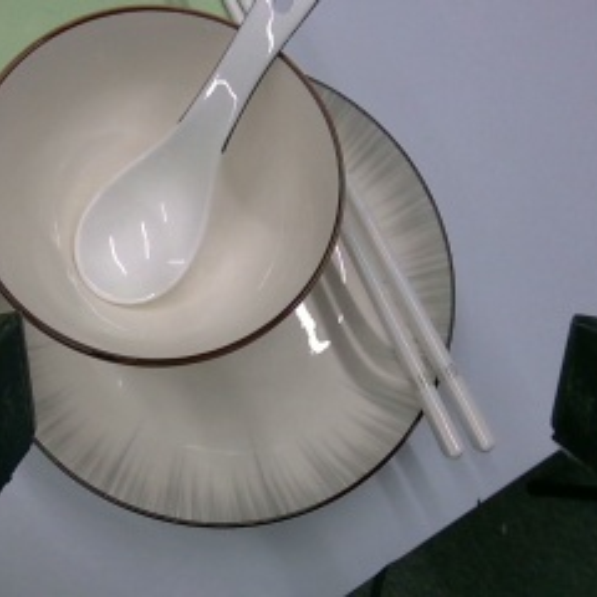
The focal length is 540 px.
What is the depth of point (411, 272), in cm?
22.7
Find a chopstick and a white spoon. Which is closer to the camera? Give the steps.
Chopstick: pixel (361, 235), depth ~ 23.6 cm
White spoon: pixel (145, 217), depth ~ 20.0 cm
Depths: 20.0 < 23.6
Answer: white spoon
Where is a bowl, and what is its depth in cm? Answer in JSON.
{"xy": [93, 90], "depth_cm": 19.0}
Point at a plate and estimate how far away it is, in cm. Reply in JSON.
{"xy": [232, 441], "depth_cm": 21.5}
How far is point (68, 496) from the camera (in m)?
0.207
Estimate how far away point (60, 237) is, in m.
0.199
